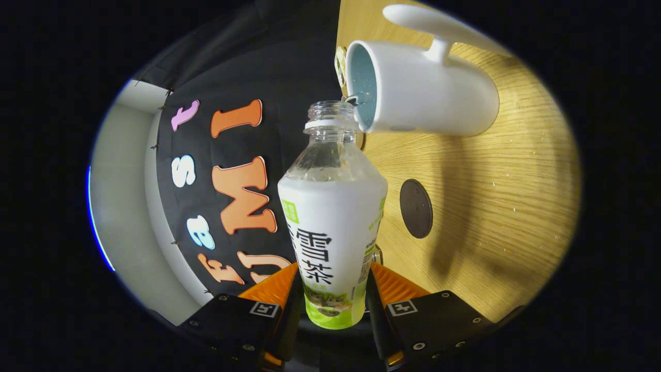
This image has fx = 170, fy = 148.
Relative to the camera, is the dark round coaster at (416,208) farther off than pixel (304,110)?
No

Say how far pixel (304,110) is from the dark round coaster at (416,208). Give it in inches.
23.8 inches

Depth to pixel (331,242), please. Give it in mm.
83 millimetres

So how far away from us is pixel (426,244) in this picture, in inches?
10.4 inches

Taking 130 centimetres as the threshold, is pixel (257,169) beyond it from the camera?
No

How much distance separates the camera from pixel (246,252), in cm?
71.5 centimetres

